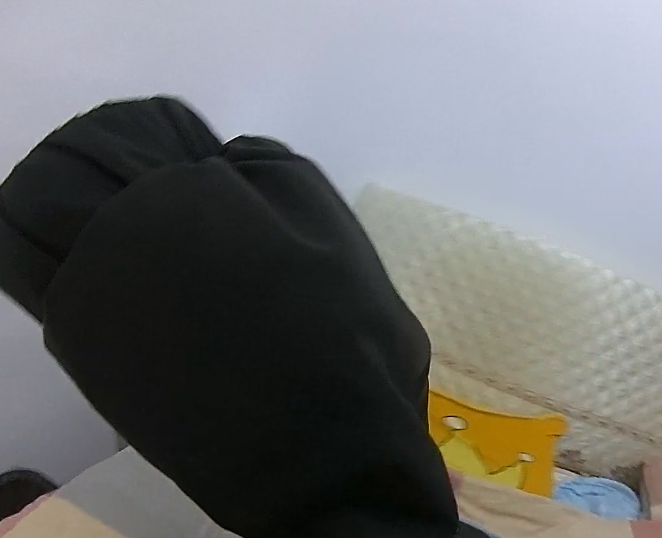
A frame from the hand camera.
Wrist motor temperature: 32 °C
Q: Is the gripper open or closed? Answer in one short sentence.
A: I can't tell, because no gripper fingers or jaws can be made out in the photo.
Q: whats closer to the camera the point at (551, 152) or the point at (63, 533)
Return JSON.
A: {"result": "point at (63, 533)"}
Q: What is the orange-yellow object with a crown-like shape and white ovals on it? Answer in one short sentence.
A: It looks like a pillow.
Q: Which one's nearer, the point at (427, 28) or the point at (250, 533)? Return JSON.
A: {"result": "point at (250, 533)"}
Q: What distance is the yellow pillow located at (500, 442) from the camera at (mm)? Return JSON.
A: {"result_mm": 735}
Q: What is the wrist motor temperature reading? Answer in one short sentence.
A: The wrist motor temperature is 32 °C.
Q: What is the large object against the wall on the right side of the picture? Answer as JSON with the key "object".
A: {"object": "headboard"}
